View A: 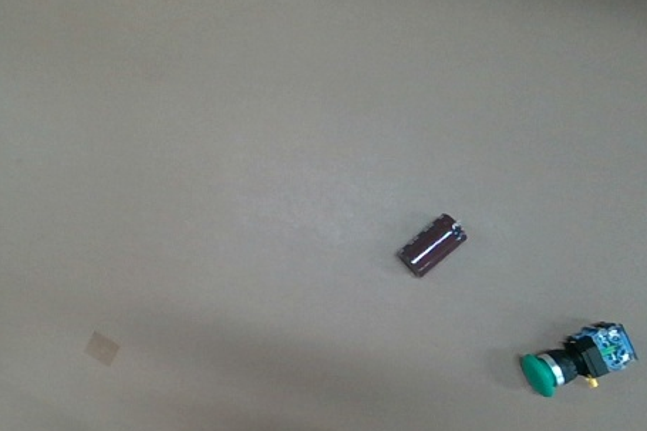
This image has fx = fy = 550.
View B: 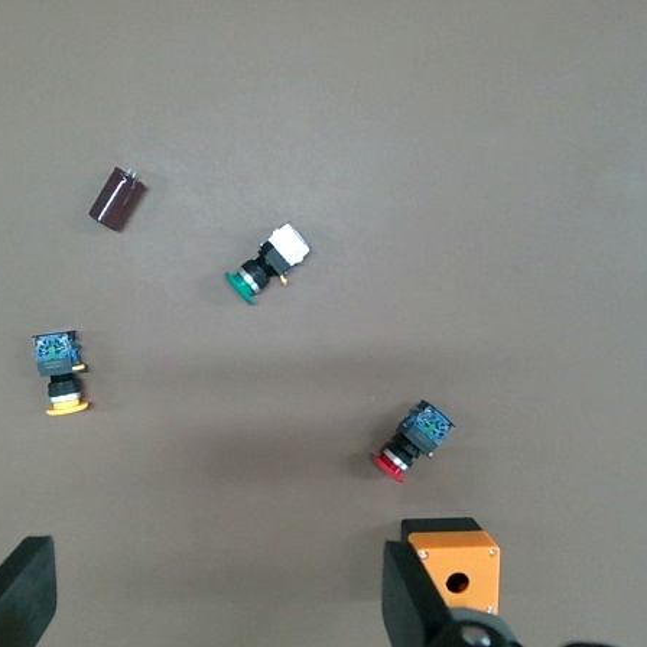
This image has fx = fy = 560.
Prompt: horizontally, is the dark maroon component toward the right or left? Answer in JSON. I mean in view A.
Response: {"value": "right"}

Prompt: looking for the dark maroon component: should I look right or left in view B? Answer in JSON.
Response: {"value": "left"}

